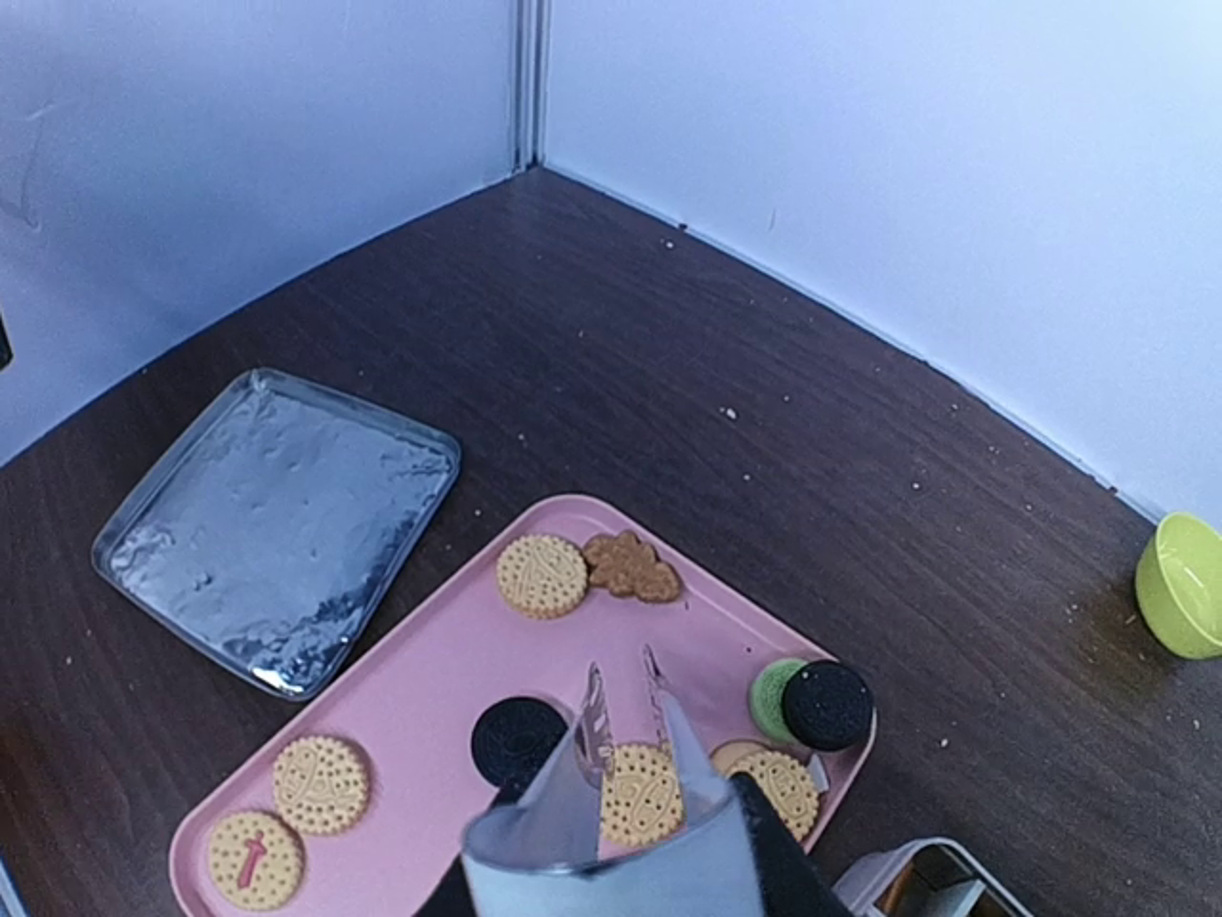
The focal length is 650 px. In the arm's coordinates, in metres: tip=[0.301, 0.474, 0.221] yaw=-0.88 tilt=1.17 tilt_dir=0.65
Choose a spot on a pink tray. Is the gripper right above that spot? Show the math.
Pink tray: at (409, 702)
Spot straight below the gripper: (593, 893)
Gap right in the image ≈ -0.090 m
Gap up in the image ≈ 0.085 m
Image right, in the arm's axes = (cos(yaw), sin(yaw)) = (cos(-0.88), sin(-0.88)) = (0.637, -0.771)
Image up, in the arm's axes = (-sin(yaw), cos(yaw)) = (0.771, 0.637)
Move = gap right × image right + gap up × image up = -0.090 × (0.637, -0.771) + 0.085 × (0.771, 0.637) = (0.008, 0.124) m
Goal = tip + move = (0.301, 0.474) + (0.008, 0.124) = (0.309, 0.598) m
Length of the move = √(0.008² + 0.124²) = 0.124 m
Lined up (within 0.02 m)? 0.124 ≥ 0.02, so no
